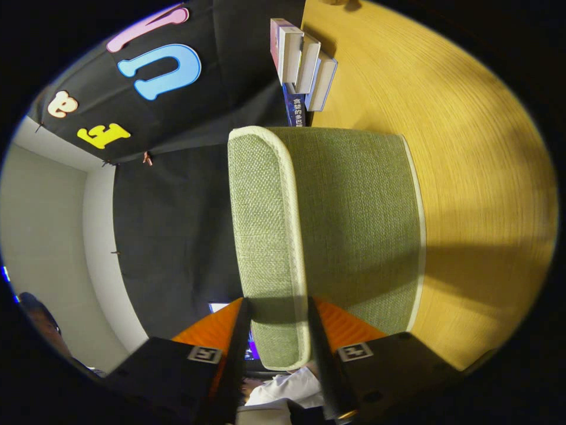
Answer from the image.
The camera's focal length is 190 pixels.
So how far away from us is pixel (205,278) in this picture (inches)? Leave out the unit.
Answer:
39
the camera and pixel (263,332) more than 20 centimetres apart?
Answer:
No.
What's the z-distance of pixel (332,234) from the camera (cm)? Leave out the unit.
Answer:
15
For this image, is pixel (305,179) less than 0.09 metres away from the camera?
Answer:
No.
